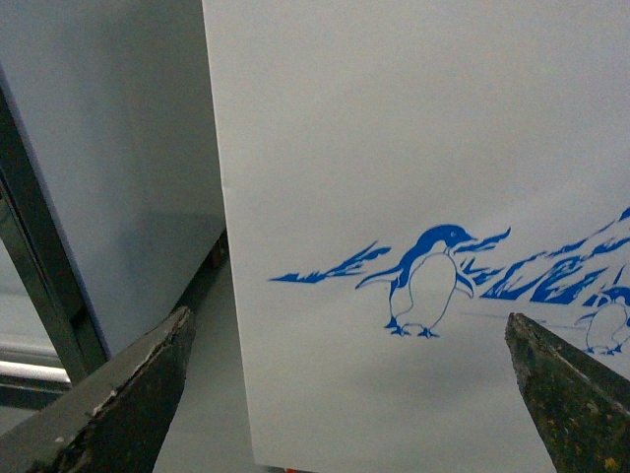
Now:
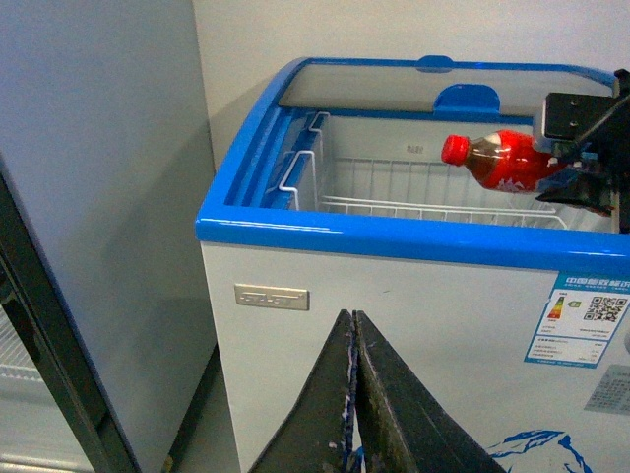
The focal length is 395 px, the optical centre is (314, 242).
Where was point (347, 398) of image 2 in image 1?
on the gripper
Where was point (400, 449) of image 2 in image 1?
on the gripper
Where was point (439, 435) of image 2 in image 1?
on the gripper
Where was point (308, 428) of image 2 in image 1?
on the gripper
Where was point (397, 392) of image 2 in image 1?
on the gripper
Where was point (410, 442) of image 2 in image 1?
on the gripper
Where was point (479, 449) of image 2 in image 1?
on the gripper
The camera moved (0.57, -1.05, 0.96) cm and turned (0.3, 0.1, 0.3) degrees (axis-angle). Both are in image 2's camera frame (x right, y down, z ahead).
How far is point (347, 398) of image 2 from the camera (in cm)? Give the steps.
In image 1: it moves with the camera, so can't triangulate
Depth by eye ≈ 7.0 cm
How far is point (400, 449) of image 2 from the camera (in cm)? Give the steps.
In image 1: it moves with the camera, so can't triangulate
Depth by eye ≈ 6.2 cm
